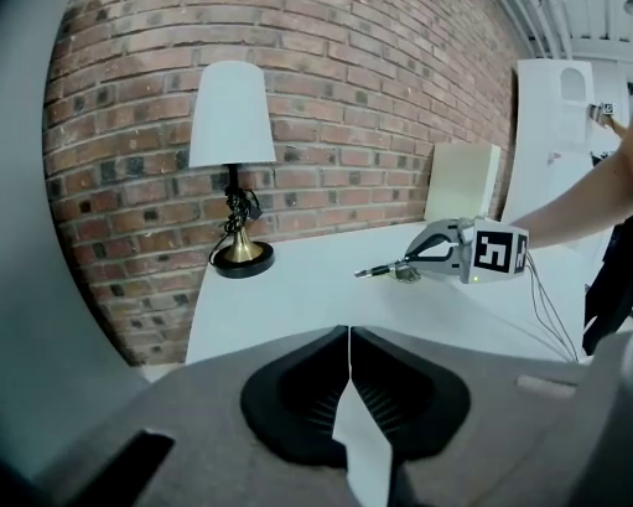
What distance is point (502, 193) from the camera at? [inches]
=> 38.6 inches
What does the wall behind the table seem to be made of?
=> Reddish-brown brick
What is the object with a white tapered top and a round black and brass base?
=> A table lamp
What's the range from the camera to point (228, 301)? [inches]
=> 12.2 inches
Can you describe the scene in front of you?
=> A white table stands against a brick wall, with a lamp towards the left and a pale, box-like object at the back right. On the right, a person's arm reaches in with a grey and black gripper that carries a black-and-white square marker. My own dark gripper fingers are at the bottom of the view.
